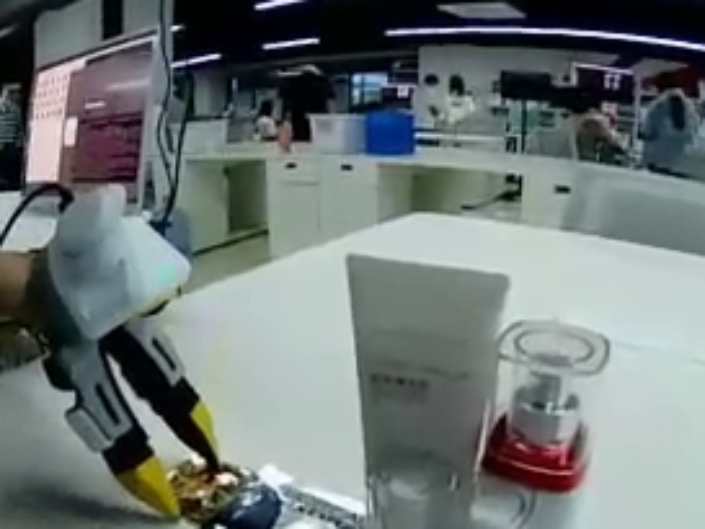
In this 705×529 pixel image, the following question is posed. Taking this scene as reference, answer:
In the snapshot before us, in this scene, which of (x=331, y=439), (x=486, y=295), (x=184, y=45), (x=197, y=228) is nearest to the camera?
(x=486, y=295)

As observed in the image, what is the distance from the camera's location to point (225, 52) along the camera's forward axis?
5708mm

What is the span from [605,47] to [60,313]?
5.72 m

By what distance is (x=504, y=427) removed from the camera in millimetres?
183

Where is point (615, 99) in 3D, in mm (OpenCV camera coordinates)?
(2368, -1616, 4451)

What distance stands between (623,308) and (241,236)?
12.106 ft

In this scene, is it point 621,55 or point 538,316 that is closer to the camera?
point 538,316

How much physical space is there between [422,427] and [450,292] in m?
0.05

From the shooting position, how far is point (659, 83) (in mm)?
4585

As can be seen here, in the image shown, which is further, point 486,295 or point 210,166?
point 210,166

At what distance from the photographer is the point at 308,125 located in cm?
349.0

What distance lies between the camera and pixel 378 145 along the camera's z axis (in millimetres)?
3066

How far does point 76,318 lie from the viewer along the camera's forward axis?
0.886ft

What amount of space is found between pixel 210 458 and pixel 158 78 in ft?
1.55

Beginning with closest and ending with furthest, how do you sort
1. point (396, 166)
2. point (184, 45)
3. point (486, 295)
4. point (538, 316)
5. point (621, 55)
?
point (486, 295) → point (538, 316) → point (396, 166) → point (621, 55) → point (184, 45)

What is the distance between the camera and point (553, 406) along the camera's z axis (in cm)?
16.9

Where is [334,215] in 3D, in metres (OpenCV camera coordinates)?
(-0.102, -0.277, 3.045)

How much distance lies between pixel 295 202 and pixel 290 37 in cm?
334.4

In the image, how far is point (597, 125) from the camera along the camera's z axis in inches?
155.40

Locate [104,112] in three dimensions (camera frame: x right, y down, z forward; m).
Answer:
(-0.332, -0.215, 0.660)

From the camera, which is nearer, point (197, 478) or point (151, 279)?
point (151, 279)

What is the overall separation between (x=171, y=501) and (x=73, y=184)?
555mm

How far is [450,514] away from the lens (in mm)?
163
